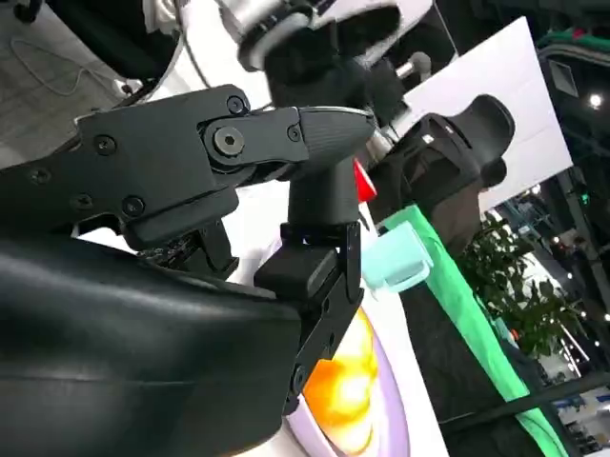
Query: For this image, determine the depth of the spot at pixel 306,95. I need it in centimeters.
Result: Around 26.9 cm.
Query: Which sits closer to the camera, the spot at pixel 395,415 or the spot at pixel 405,254, in this frame?
Result: Looks like the spot at pixel 395,415.
Query: I'd like to know which is nearer the camera: the spot at pixel 339,73 or the spot at pixel 370,282.
Result: The spot at pixel 339,73, it seems.
Query: Q: distance between the spot at pixel 405,254 and the spot at pixel 370,282 in centimeters?
Result: 6.9 cm
Query: How far is the spot at pixel 342,430 from where the picture was taken in centimeters?
Result: About 25.1 cm from the camera.
Query: In this picture, how far from the camera is the spot at pixel 351,442 in centimeters?
Result: The depth is 25.4 cm.
